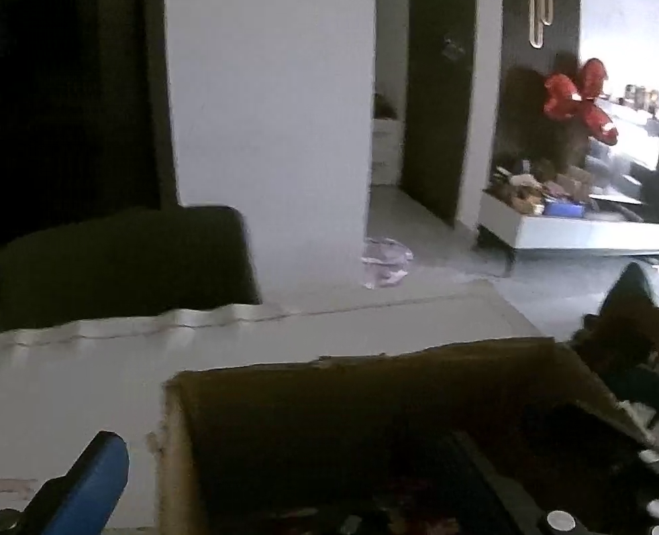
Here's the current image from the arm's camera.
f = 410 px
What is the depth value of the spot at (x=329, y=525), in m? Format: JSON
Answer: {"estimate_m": 0.234}
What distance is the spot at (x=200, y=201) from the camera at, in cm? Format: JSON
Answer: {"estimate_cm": 118.3}
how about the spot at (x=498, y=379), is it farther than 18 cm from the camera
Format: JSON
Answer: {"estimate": true}
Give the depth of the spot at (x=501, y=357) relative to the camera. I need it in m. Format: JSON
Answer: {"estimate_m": 0.223}
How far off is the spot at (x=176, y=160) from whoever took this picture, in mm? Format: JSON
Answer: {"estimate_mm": 1103}
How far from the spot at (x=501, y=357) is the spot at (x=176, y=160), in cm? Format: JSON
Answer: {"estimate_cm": 109.1}
